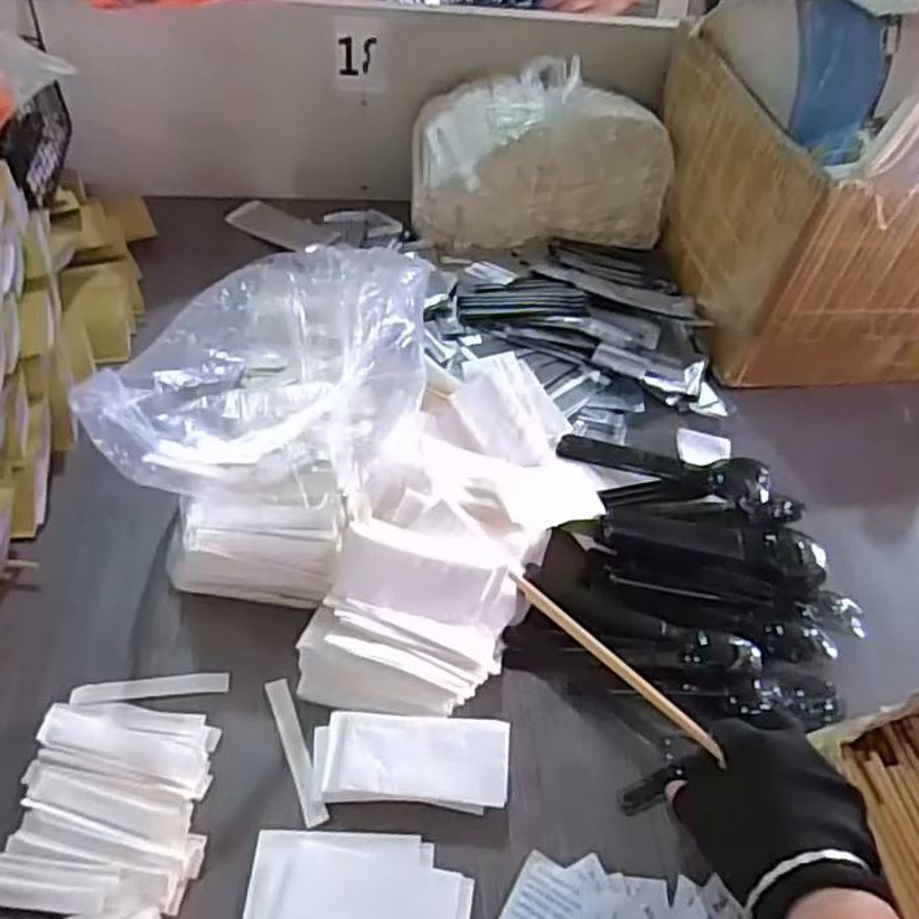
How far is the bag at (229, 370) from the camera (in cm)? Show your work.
Endpoints: (69, 397), (425, 381)
Real size ~ 23.7 cm
Size in pixels = sqrt((425 - 69)**2 + (397 - 381)**2) = 356 px
Focal length ~ 750 px
Distance = focal length * real size / size in pixels = 750 * 23.7 / 356 = 49.9 cm
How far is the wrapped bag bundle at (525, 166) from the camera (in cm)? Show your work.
Endpoints: (412, 154), (673, 154)
Real size ~ 26.5 cm
Size in pixels = 673 - 412 = 261 px
Distance = focal length * real size / size in pixels = 750 * 26.5 / 261 = 76.1 cm
